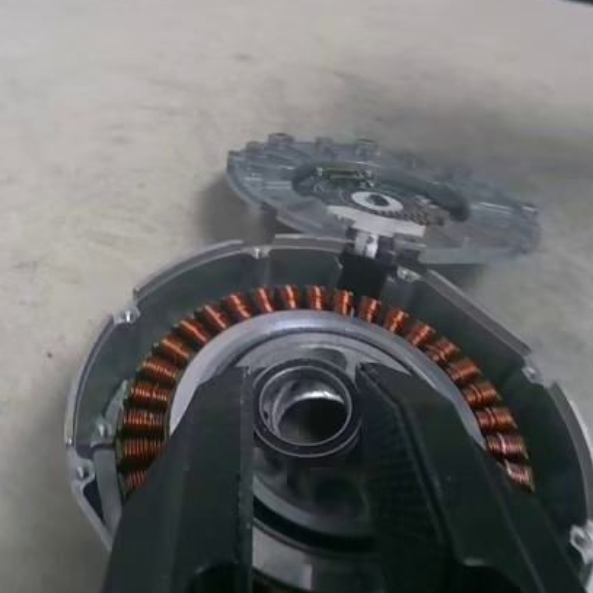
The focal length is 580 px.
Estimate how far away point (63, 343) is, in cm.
14.0
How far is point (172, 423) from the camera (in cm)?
10.4
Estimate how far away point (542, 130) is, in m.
0.234
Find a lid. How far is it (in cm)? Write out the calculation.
Position in the image: (394, 203)
Endpoints: (228, 153), (530, 249)
Apparent size = sqrt((530 - 228)**2 + (249 - 153)**2) = 317 px
Actual size ~ 8.7 cm
Depth = focal length * actual size / apparent size = 580 * 8.7 / 317 = 15.9 cm
